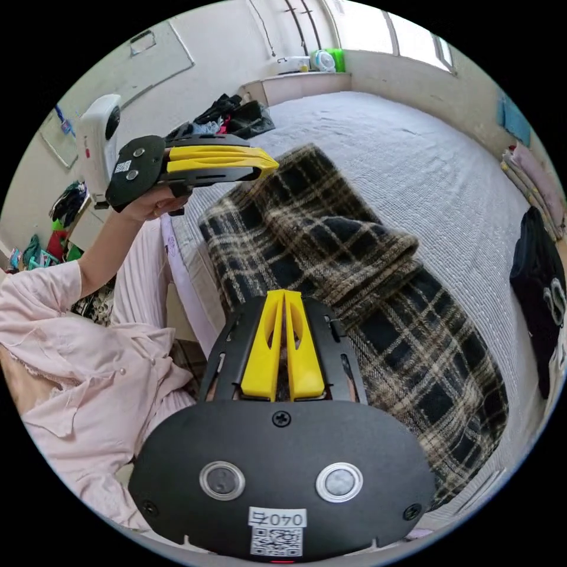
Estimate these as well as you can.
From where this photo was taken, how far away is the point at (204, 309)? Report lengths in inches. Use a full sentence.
Along the camera's viewing axis, the point at (204, 309) is 10.1 inches out.
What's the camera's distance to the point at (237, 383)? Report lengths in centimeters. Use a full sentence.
The distance between the lens and the point at (237, 383) is 6.0 centimeters.
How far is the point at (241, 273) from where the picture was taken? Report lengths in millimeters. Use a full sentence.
From where the picture was taken, the point at (241, 273) is about 214 millimeters away.
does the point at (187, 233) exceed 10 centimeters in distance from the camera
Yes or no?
Yes.
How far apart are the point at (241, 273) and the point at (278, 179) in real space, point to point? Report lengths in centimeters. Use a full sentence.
In the real scene, the point at (241, 273) and the point at (278, 179) are separated by 16.2 centimeters, point to point.
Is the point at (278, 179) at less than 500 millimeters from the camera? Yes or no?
Yes.
